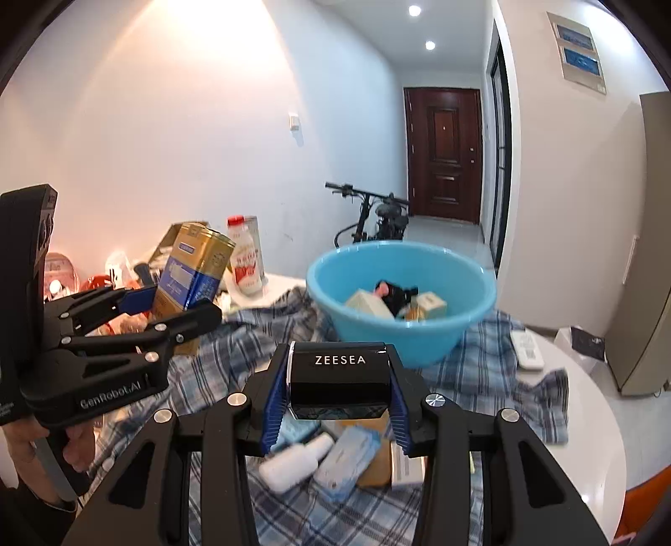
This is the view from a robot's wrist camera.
<question>Tell me the distance from the camera to point (452, 116).</question>
<answer>2.9 m</answer>
<question>Point (416, 181): how much farther than point (183, 394)?</question>
<answer>3.3 m</answer>
<question>How far is point (504, 300) from me, looking through this camera?</question>
<answer>1.4 m</answer>
<question>Need depth of point (492, 189) from the camera.</question>
<answer>2.6 m</answer>
<question>How far does the camera sit from point (342, 174)?</question>
<answer>1.9 m</answer>
<question>Along the viewing direction, how far away is point (509, 104)?</question>
<answer>1.4 m</answer>
